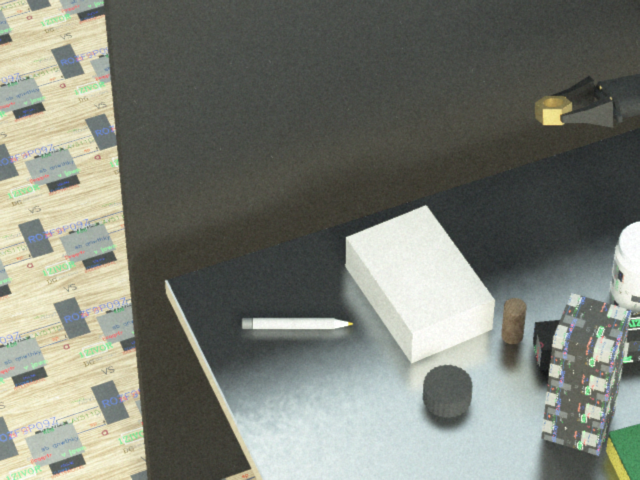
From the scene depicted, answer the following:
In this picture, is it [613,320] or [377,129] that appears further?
[377,129]

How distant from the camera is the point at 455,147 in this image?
3.339m

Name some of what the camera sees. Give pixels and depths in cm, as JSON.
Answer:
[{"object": "box", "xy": [419, 283], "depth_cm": 303.2}, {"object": "marker", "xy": [292, 323], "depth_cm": 305.2}]

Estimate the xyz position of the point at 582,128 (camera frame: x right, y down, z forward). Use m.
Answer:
(0.367, -0.156, 3.423)

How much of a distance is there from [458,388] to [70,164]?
132.0 cm

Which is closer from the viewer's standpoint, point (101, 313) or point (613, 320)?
point (613, 320)

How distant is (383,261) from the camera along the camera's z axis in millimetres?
3054

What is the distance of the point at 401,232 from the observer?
121.43 inches

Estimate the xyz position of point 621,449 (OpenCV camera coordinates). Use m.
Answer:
(0.357, 0.248, 2.898)

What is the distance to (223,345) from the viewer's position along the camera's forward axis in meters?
3.046

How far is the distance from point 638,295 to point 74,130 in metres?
1.413

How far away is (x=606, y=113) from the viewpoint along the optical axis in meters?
2.914

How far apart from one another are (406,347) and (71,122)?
1310 mm

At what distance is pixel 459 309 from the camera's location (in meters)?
3.006

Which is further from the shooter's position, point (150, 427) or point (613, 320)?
point (150, 427)

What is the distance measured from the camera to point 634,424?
2.970 m

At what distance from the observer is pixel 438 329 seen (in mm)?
3002

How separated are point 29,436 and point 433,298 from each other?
3.181 ft
